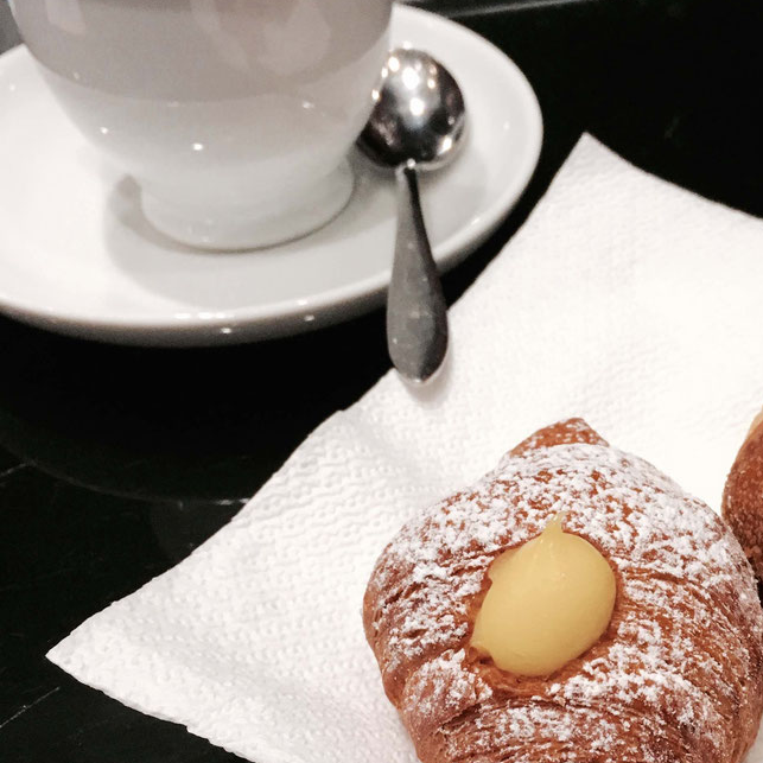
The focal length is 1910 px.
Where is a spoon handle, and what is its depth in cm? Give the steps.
Location: (415, 291)
Endpoints: (407, 165), (419, 380)
Apparent size = √((419 - 407)² + (380 - 165)²) = 215 px
Real size ≈ 5.1 cm
Distance from the camera = focal length × real size / apparent size = 1910 × 5.1 / 215 = 45.3 cm
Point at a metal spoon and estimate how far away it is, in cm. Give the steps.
Location: (413, 148)
Endpoints: (413, 46), (415, 380)
Apparent size = √((415 - 413)² + (380 - 46)²) = 334 px
Real size ≈ 8.7 cm
Distance from the camera = focal length × real size / apparent size = 1910 × 8.7 / 334 = 49.8 cm
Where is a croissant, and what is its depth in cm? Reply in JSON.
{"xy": [603, 712], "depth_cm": 35.5}
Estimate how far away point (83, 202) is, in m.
0.493
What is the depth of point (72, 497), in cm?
44.8
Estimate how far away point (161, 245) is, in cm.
48.0
